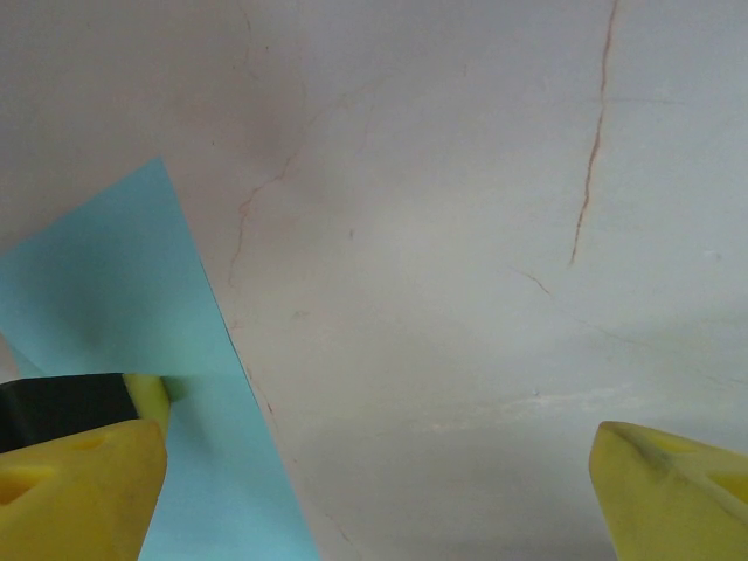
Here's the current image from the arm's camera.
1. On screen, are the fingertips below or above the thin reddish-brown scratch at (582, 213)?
In the camera image, the fingertips are below the thin reddish-brown scratch at (582, 213).
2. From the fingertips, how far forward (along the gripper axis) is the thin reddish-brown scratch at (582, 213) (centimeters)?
Close to 3.1 cm.
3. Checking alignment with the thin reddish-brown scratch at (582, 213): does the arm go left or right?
Right for the thin reddish-brown scratch at (582, 213).
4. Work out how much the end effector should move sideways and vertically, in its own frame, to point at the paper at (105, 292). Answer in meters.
To center the paper at (105, 292) on the tool axis, the gripper moves 0.124 m left and 0.026 m down.
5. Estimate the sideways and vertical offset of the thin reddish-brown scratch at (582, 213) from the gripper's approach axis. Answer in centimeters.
It's 4.6 cm right and 3.9 cm up in the gripper's frame.
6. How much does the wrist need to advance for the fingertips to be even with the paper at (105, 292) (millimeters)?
113 mm.
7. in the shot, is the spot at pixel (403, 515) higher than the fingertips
No.
